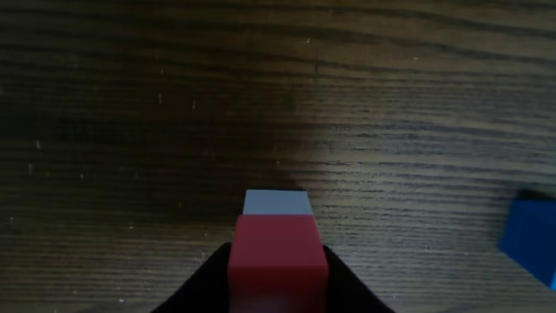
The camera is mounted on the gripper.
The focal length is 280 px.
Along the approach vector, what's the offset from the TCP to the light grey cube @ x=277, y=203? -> 2.0cm or so.
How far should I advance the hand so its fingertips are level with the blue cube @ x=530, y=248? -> Approx. 2.3cm.
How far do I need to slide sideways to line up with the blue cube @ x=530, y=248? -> 10.6cm right or so.
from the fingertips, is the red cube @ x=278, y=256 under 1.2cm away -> Nope
